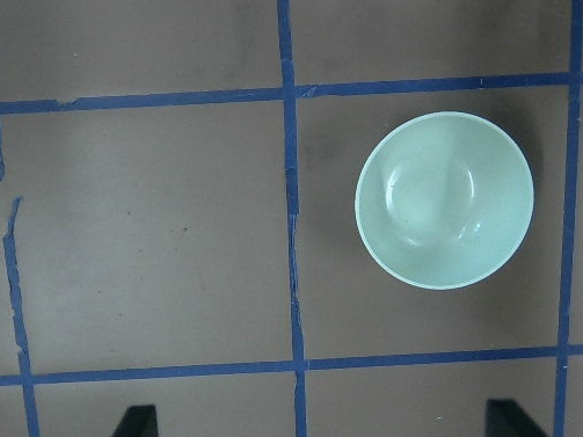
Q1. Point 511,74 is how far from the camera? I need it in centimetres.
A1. 44.9 centimetres.

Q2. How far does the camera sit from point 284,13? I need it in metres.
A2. 0.434 metres.

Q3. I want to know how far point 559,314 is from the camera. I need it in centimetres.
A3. 48.6 centimetres.

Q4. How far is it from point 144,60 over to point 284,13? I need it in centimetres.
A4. 12.0 centimetres.

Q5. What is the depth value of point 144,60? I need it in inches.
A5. 17.2 inches.

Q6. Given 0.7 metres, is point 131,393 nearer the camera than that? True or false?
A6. True.

